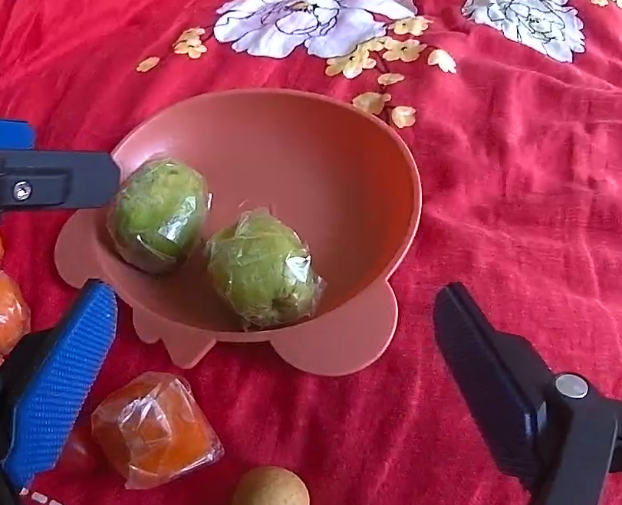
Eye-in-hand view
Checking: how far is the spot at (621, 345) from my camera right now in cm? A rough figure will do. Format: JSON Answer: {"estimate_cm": 15}
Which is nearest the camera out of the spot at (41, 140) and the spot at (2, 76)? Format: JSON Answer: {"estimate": "spot at (41, 140)"}
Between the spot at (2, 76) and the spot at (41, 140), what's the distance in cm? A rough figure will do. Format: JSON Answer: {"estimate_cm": 12}
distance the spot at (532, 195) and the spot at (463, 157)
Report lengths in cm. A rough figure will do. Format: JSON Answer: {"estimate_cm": 4}
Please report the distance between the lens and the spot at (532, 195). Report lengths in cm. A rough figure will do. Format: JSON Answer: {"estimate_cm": 21}
